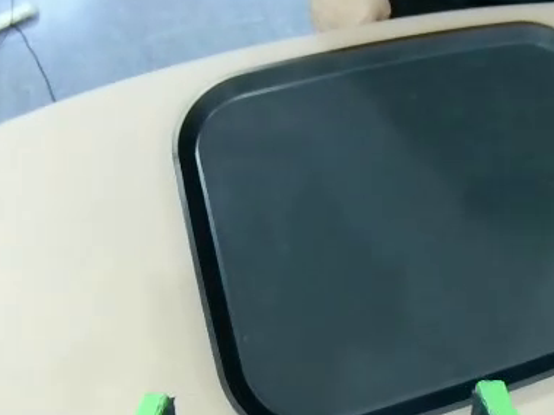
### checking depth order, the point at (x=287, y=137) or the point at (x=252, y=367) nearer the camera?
The point at (x=252, y=367)

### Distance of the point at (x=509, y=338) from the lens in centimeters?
30.8 cm

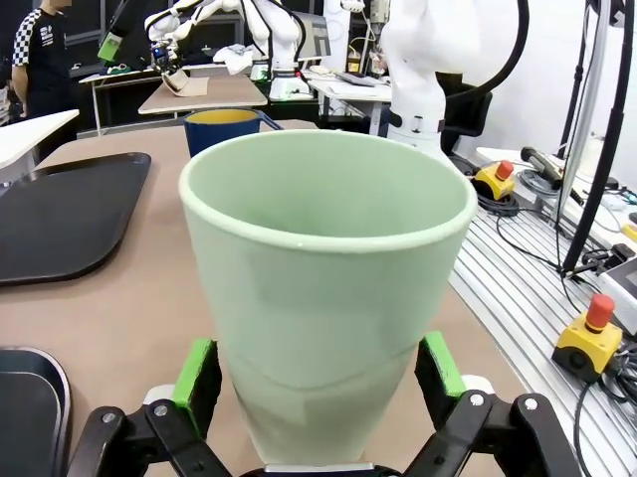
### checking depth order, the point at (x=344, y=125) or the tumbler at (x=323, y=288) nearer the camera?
The tumbler at (x=323, y=288)

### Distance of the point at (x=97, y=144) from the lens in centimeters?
64.9 cm

